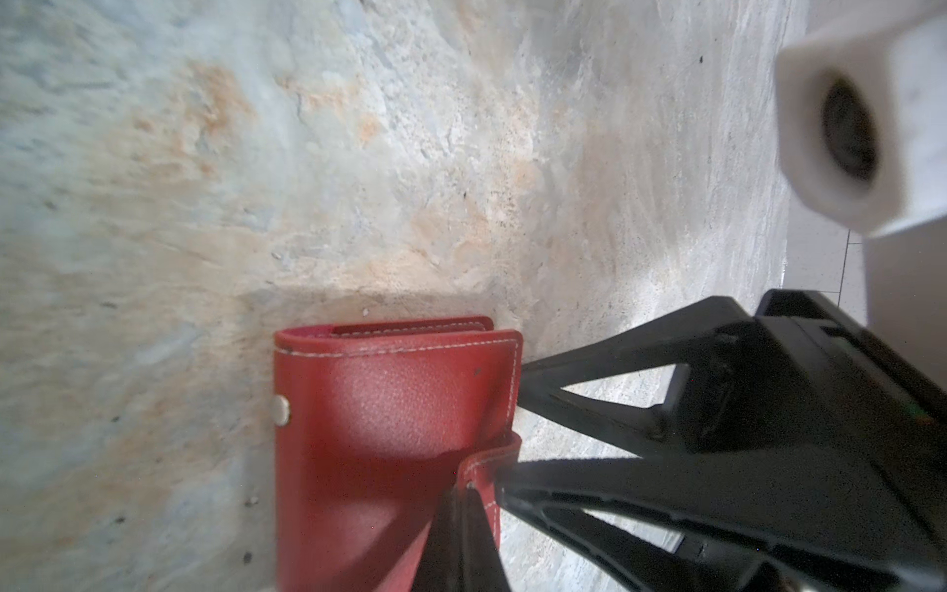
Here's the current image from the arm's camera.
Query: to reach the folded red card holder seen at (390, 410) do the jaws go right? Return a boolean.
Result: false
